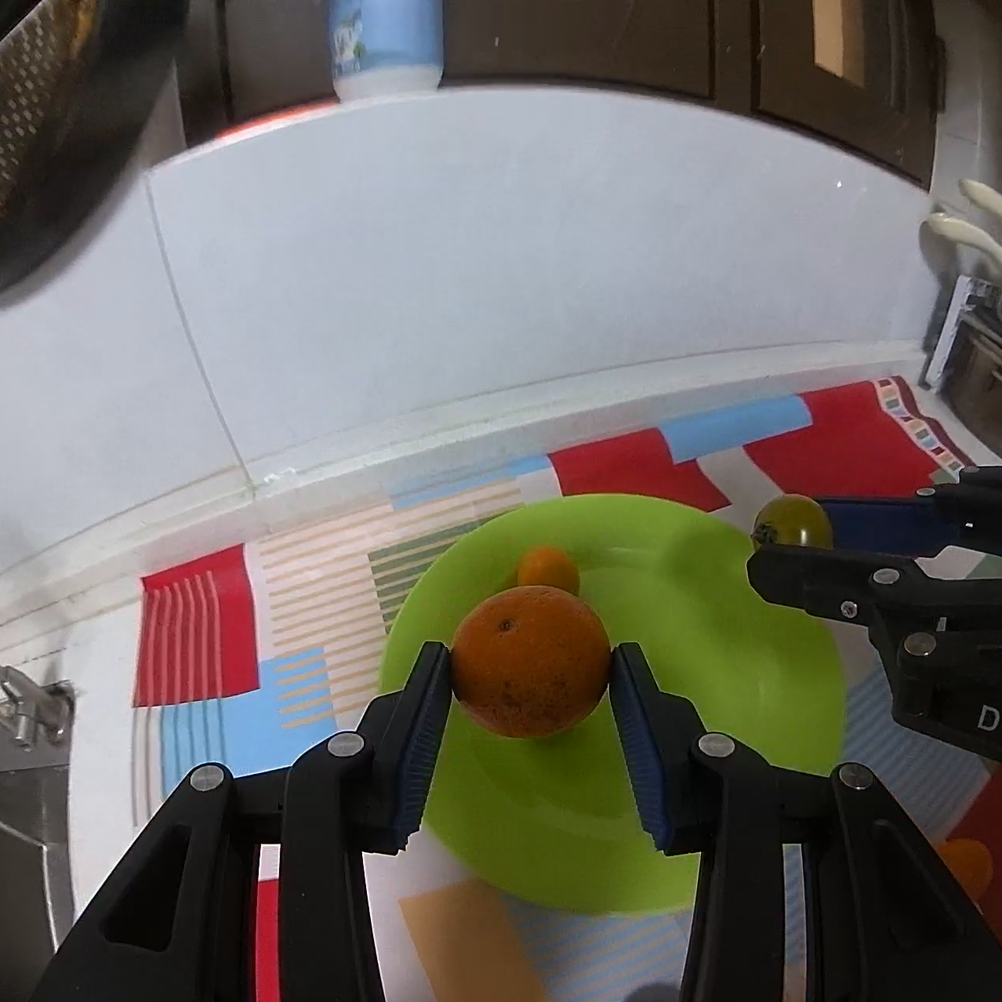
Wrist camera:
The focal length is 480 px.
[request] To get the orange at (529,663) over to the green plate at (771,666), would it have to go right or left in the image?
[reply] right
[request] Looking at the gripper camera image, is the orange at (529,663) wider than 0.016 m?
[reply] yes
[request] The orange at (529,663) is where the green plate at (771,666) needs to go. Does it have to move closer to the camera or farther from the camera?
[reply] closer
